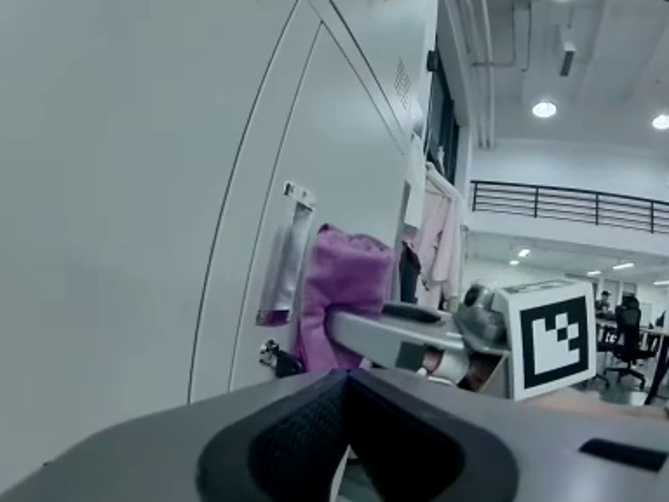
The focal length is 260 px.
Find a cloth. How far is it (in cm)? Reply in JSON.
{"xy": [347, 276], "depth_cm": 18.5}
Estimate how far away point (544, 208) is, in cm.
580.6
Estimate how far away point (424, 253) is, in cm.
120.1
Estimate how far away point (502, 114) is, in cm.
566.9
